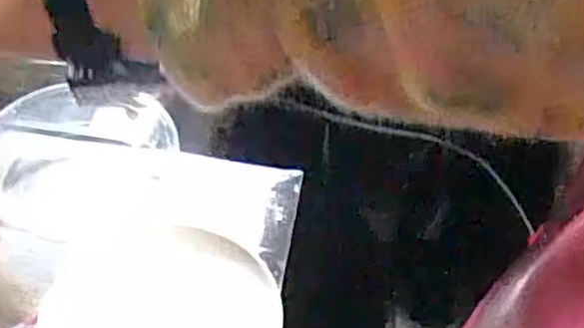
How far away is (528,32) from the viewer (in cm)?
30.9

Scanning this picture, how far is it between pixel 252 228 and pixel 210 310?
0.363 feet

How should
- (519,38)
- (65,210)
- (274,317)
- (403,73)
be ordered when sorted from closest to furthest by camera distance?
(519,38)
(403,73)
(274,317)
(65,210)

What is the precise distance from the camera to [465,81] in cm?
34.3

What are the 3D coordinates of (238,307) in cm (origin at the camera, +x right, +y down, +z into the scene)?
(-5.2, 13.8, 70.2)

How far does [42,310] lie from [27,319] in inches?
0.60

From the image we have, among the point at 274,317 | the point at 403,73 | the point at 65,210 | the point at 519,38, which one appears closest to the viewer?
the point at 519,38

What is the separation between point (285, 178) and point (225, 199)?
7.1 centimetres

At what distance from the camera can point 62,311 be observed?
27.42 inches

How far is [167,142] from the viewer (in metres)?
0.860

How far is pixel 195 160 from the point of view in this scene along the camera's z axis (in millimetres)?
852

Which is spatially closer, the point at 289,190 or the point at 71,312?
the point at 71,312

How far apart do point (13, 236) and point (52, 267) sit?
53 mm

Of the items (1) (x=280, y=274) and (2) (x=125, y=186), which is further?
(2) (x=125, y=186)

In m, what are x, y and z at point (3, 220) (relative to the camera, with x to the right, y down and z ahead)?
(-0.295, 0.059, 0.764)

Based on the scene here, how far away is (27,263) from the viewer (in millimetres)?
739

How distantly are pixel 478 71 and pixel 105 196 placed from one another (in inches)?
22.10

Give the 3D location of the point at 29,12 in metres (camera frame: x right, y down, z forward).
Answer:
(-0.141, -0.081, 0.407)

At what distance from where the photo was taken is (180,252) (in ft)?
2.391

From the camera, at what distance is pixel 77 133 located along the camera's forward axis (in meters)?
0.860

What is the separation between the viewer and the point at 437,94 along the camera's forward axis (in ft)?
1.168

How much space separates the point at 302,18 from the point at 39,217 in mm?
518

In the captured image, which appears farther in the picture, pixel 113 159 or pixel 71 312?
pixel 113 159
